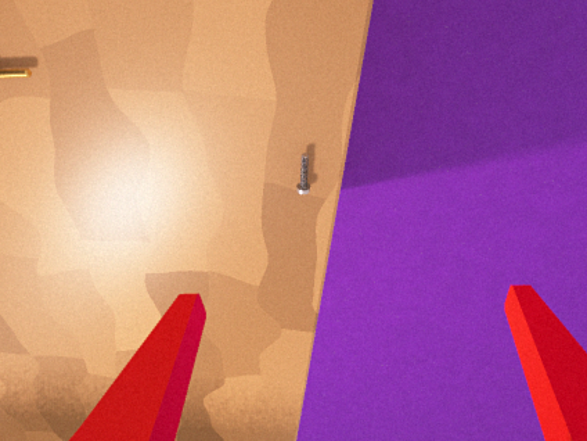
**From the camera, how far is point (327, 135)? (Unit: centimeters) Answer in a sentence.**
The distance between the lens and point (327, 135) is 22.8 cm.

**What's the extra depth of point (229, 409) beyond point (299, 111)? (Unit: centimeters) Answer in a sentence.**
The difference in camera distance, point (229, 409) minus point (299, 111), is 20.5 cm.

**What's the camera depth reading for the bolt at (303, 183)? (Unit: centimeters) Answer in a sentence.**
Measured from the camera, the bolt at (303, 183) is 24.3 cm away.

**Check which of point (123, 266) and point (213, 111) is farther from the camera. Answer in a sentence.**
Of point (123, 266) and point (213, 111), the one farther from the camera is point (123, 266).

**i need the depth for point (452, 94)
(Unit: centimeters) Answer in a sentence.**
From where the picture was taken, point (452, 94) is about 103.5 cm away.

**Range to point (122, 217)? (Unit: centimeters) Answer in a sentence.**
The camera depth at point (122, 217) is 28.2 cm.

